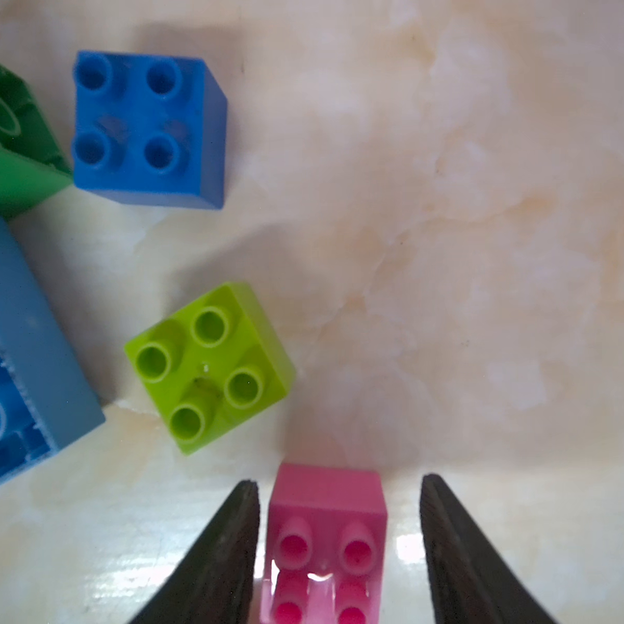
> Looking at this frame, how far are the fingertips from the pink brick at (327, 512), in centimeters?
0.5
